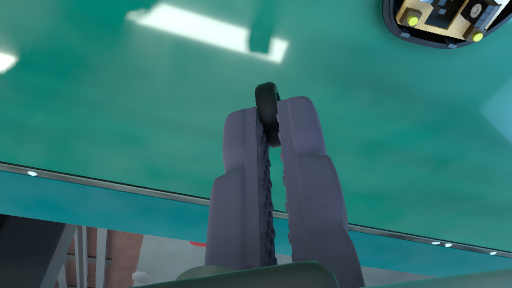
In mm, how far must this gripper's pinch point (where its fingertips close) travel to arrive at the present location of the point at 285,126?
17

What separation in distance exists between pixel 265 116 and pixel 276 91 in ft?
0.043

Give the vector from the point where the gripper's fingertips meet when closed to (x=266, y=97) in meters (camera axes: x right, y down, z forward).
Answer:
(0.001, -0.008, -0.005)

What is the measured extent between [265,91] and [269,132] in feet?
0.044

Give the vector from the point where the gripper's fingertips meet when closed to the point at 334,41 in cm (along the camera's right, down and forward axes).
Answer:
(3.5, -4.1, 4.8)

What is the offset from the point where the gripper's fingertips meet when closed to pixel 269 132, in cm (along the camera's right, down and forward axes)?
(0.2, 0.3, -0.4)

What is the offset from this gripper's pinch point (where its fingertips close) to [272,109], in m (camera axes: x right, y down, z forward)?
(0.003, -0.004, -0.006)

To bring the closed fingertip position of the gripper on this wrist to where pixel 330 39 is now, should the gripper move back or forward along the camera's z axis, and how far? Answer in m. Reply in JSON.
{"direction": "forward", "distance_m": 0.047}

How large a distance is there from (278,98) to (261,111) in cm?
1.8

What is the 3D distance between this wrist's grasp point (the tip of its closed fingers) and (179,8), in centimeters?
7.2

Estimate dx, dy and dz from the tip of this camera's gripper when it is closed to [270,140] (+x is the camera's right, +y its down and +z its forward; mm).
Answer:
(2, 6, -2)

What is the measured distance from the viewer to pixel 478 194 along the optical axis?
0.257 metres

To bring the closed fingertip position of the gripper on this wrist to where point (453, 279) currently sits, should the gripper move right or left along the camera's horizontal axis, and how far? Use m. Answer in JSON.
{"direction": "right", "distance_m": 0.027}

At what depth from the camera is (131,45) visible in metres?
0.166

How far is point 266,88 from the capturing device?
0.116 metres

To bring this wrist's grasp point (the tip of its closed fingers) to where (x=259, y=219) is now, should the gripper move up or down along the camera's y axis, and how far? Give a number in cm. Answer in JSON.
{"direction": "down", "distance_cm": 2.5}

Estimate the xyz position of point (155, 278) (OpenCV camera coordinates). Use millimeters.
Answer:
(-593, 794, 2067)

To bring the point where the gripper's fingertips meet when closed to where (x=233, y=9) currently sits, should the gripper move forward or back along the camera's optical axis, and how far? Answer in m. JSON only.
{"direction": "forward", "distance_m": 0.036}

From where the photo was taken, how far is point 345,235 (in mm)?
74

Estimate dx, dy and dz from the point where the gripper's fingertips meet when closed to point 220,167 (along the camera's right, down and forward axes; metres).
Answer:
(-0.026, 0.023, 0.111)
